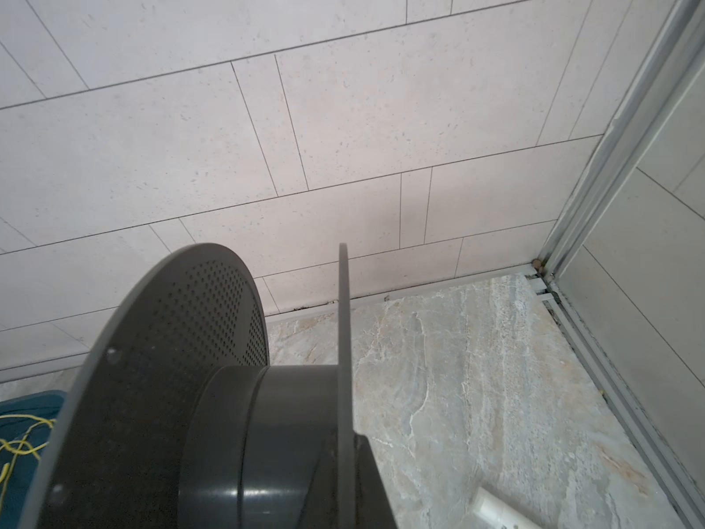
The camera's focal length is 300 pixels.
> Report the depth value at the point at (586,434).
~0.336 m
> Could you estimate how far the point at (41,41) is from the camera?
~0.232 m
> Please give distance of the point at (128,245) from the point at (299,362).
~0.265 m
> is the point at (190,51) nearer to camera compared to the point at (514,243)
Yes
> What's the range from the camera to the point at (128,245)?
~0.371 m
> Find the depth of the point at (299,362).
~0.431 m
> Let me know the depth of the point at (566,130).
~0.355 m
